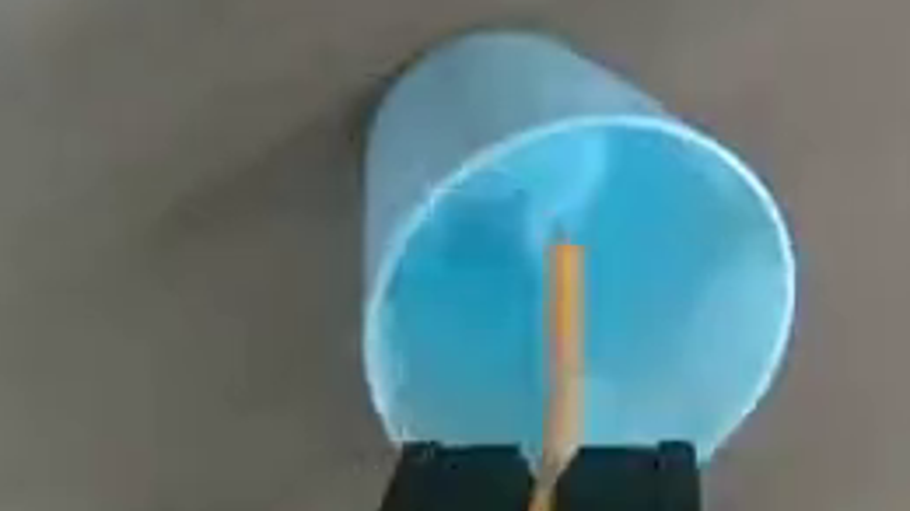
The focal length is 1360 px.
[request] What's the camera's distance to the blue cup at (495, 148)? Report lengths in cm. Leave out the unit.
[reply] 20.8
